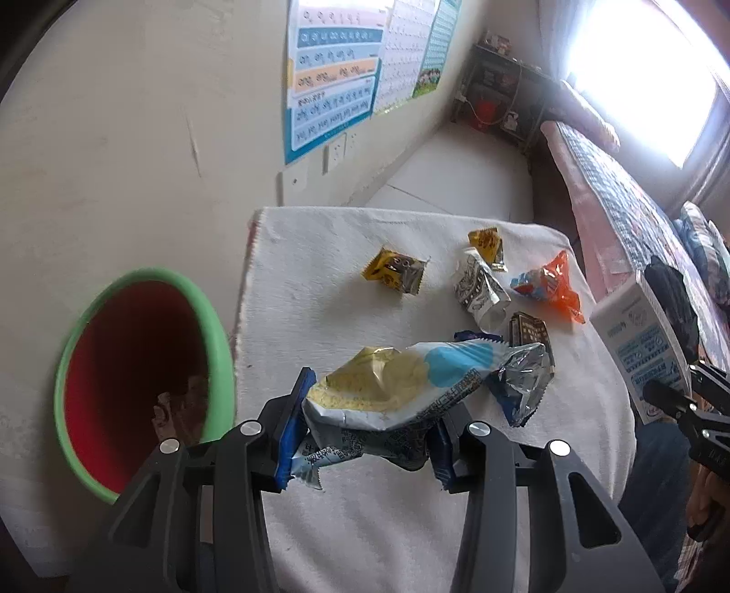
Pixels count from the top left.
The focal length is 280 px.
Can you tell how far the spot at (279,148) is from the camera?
45.0 centimeters
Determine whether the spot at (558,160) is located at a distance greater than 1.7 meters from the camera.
nope
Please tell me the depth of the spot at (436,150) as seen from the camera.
143.6 centimeters
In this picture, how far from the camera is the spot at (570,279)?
38.2 centimeters
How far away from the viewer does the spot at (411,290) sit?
30.2 centimeters
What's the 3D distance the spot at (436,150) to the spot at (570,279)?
137.3 centimeters
